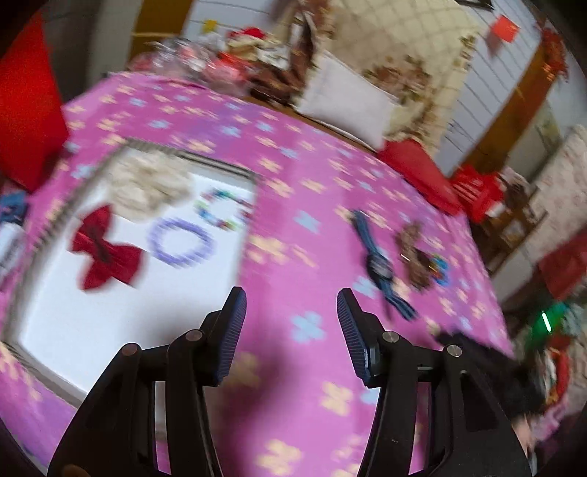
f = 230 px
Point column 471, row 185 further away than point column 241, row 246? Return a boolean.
true
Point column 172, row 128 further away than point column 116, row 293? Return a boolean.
true
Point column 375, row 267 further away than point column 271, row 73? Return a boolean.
false
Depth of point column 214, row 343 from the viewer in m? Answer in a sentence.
From the lens, point column 214, row 343 is about 0.076 metres away.
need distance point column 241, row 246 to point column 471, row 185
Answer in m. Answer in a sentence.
A straight line from point column 241, row 246 to point column 471, row 185 would be 1.468 metres long.
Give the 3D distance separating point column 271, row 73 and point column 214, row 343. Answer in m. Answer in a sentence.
Measured point to point, point column 271, row 73 and point column 214, row 343 are 0.917 metres apart.
